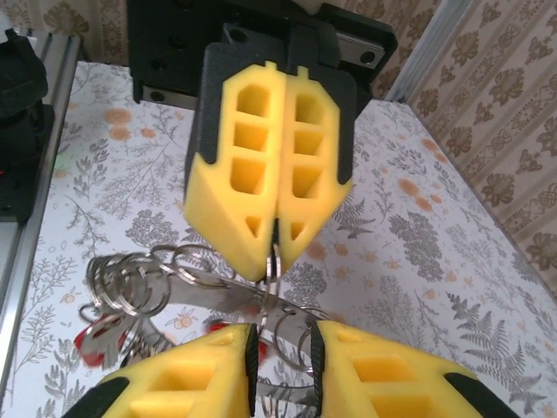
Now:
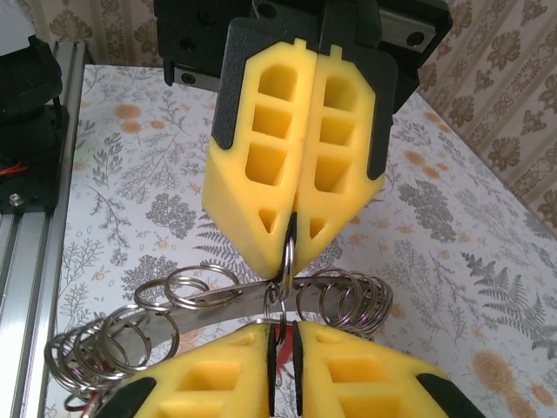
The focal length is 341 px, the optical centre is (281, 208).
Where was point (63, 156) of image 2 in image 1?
[44, 161]
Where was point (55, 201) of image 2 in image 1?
[29, 211]
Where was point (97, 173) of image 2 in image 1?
[78, 183]
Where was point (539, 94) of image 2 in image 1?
[537, 135]
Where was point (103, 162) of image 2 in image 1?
[86, 170]
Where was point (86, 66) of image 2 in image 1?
[79, 63]
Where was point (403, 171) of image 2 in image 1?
[396, 201]
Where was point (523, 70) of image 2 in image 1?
[524, 109]
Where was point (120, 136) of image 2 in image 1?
[107, 143]
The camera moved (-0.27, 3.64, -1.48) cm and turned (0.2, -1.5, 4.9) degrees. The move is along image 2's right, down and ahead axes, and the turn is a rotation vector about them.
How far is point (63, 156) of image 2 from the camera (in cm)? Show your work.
In image 1: (44, 161)
Lens distortion: small
With the camera's turn undone = (44, 161) rotated by (-0.2, 1.5, -4.9) degrees = (54, 183)
Parallax in y = 183 - 156 = 27 px
Pixels from centre = 183 - 208 = -25 px
Depth = (focal length * move down - pixels from centre * move ahead) / parallax = (341 * 3.64 - (-25) * (-1.48)) / 27 = (1241.24 - 37) / 27 = 1204.24 / 27 = 44.6 cm
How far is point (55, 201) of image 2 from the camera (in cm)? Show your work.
In image 1: (29, 211)
Lens distortion: small
With the camera's turn undone = (29, 211) rotated by (-0.2, 1.5, -4.9) degrees = (44, 233)
Parallax in y = 233 - 201 = 32 px
Pixels from centre = 233 - 208 = 25 px
Depth = (focal length * move down - pixels from centre * move ahead) / parallax = (341 * 3.64 - 25 * (-1.48)) / 32 = (1241.24 - (-37)) / 32 = 1278.24 / 32 = 39.9 cm
